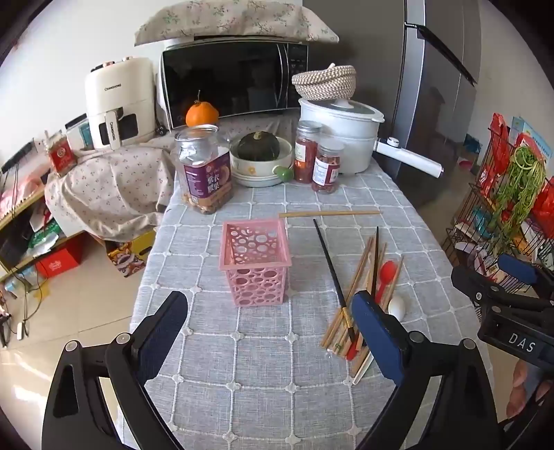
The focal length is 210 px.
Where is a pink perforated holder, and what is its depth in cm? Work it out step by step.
Position in the image: (255, 257)
Edges: (253, 219), (256, 305)
Apparent size = √((256 − 253)² + (305 − 219)²) = 86 px
True size ≈ 11.8 cm
Distance = focal length × true size ÷ apparent size = 210 × 11.8 ÷ 86 = 28.8 cm
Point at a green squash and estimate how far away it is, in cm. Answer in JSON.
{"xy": [260, 146], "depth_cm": 45.1}
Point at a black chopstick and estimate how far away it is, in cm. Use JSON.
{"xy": [333, 274], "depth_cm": 32.3}
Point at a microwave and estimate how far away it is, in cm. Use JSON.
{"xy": [243, 75], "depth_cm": 49.5}
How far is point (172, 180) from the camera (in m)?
0.599
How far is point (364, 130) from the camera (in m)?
0.438
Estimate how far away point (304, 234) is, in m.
0.395
